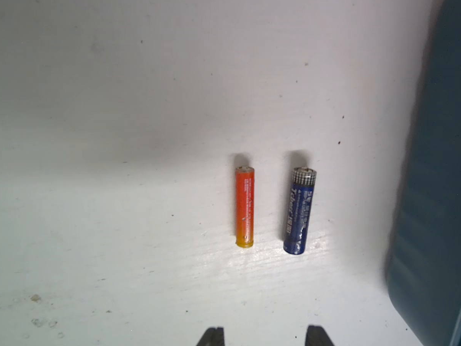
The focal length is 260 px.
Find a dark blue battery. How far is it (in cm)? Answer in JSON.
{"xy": [299, 211], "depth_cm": 14.4}
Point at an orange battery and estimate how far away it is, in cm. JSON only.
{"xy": [244, 207], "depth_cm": 13.9}
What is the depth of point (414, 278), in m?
0.156
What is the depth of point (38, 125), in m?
0.112
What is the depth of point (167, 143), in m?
0.127
